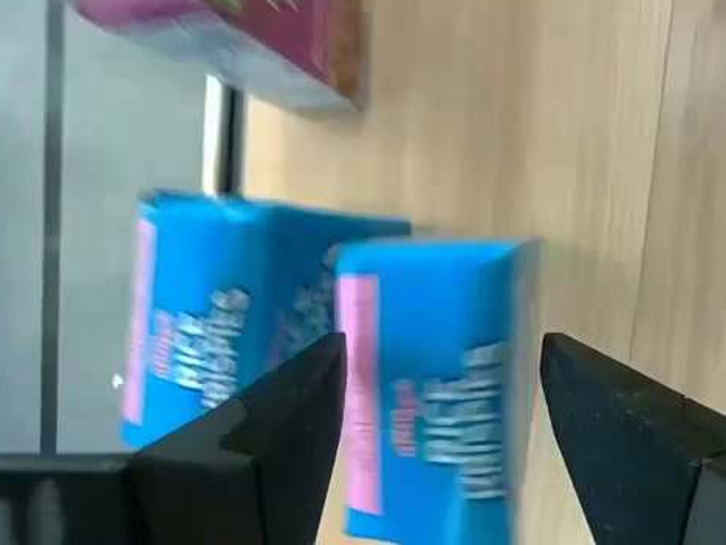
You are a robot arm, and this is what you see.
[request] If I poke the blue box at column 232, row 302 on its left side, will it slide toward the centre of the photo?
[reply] yes
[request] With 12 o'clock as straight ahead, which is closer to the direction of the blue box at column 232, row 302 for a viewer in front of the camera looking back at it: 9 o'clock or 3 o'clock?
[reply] 3 o'clock
